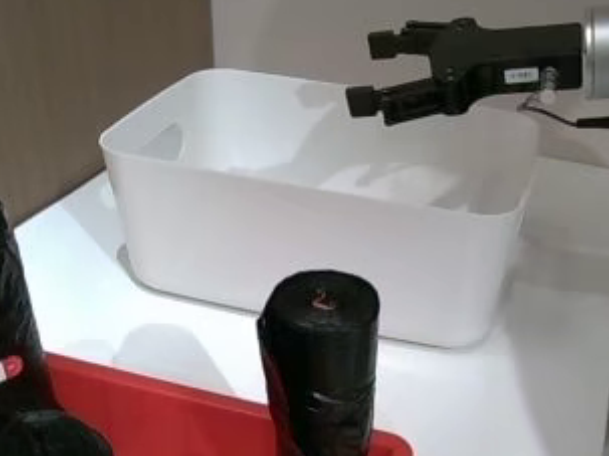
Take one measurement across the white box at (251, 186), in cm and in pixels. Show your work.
Real span ~ 28.0 cm
Opposite edges: (105, 159), (516, 236)
Span in pixels = sqrt((516 - 105)**2 + (236 - 159)**2) = 418 px
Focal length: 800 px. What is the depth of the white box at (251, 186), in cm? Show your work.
Depth = focal length * real span / span in pixels = 800 * 28.0 / 418 = 53.6 cm
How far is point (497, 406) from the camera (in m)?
0.506
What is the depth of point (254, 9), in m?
0.898
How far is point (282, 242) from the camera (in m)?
0.530
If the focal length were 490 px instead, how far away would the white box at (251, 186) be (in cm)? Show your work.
Depth = focal length * real span / span in pixels = 490 * 28.0 / 418 = 32.8 cm
